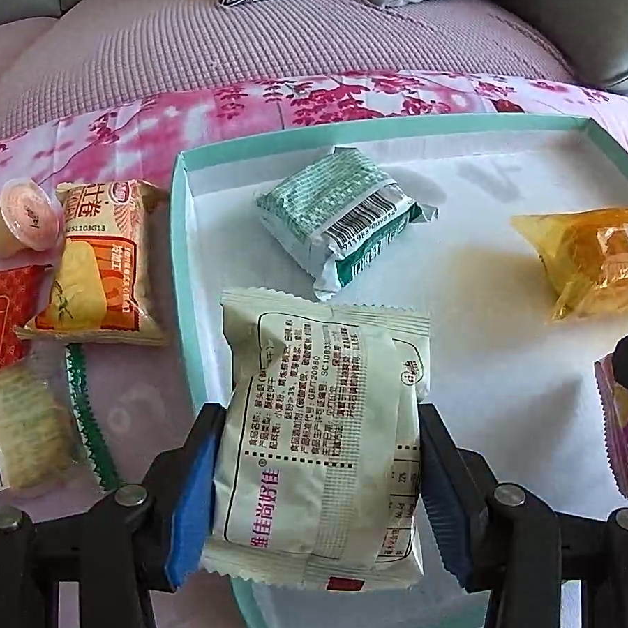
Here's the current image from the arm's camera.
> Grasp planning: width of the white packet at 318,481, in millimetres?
48 mm
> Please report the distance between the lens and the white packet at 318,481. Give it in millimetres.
96 mm
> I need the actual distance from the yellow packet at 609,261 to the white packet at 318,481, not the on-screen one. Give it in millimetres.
153 mm
